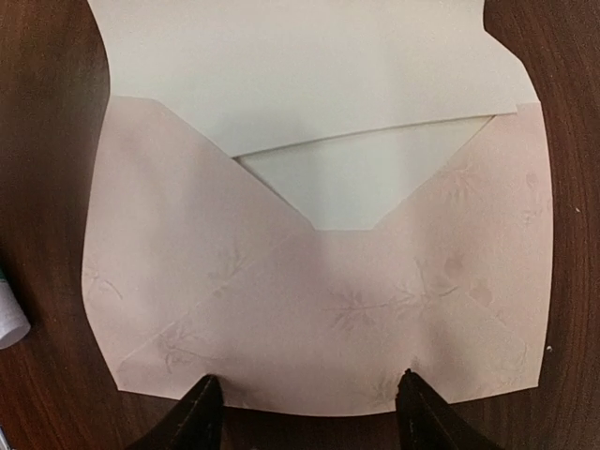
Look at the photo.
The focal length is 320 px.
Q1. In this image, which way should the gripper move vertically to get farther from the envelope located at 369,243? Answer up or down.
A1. Down

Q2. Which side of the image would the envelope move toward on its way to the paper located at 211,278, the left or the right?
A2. Left

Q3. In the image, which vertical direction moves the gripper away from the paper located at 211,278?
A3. Down

